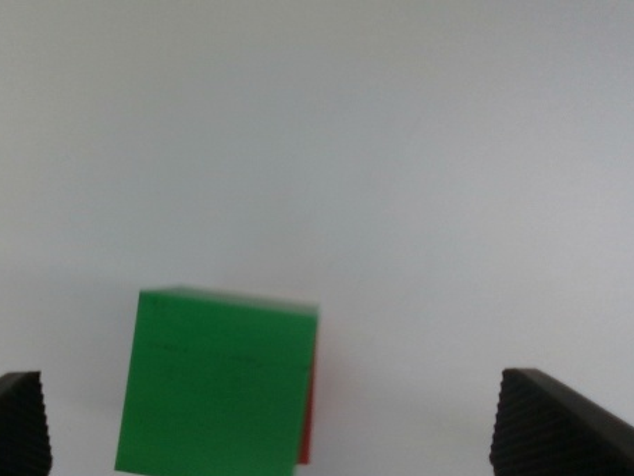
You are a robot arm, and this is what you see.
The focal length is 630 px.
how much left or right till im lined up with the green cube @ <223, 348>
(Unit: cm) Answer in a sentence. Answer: Taken left-right from the claw, the green cube @ <223, 348> is located 1.2 cm to the left.
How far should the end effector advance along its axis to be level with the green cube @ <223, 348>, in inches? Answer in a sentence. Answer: Along the tool axis, the green cube @ <223, 348> sits beyond the tool tip by 1.7 in.
